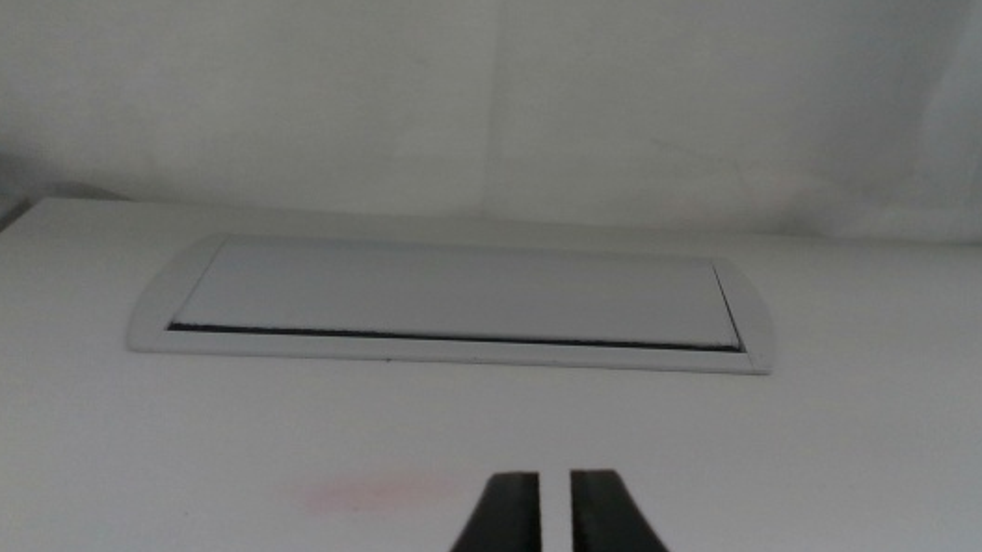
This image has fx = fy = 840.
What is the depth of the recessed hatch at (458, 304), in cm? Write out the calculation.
Actual size ≈ 34.2 cm
Opposite edges: (148, 290), (764, 318)
Apparent size = √((764 − 148)² + (318 − 290)²) = 617 px
Depth = focal length × actual size ÷ apparent size = 840 × 34.2 ÷ 617 = 46.6 cm
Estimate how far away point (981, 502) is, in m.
0.368
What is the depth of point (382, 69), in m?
0.516
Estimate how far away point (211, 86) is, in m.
0.522
